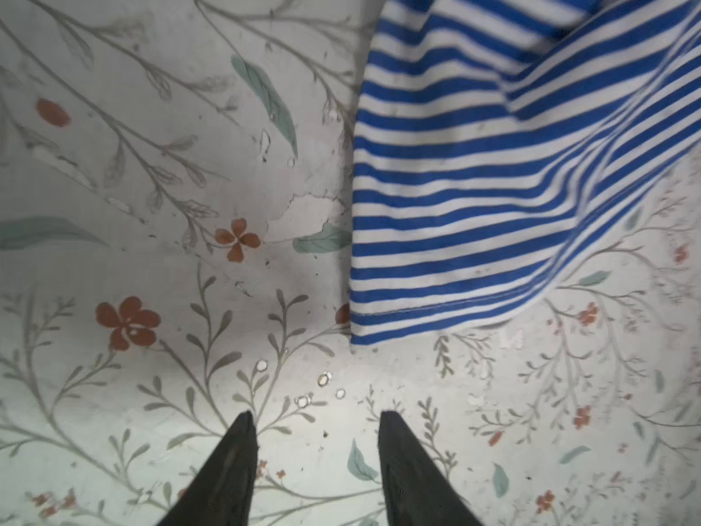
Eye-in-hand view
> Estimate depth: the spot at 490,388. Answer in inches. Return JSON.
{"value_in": 6.8}
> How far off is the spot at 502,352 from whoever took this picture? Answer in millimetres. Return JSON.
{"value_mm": 170}
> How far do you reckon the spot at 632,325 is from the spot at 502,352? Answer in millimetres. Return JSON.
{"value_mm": 110}
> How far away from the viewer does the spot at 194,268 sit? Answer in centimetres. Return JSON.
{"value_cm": 10.1}
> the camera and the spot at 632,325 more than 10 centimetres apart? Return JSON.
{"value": true}
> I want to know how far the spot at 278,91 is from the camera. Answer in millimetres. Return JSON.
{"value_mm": 101}
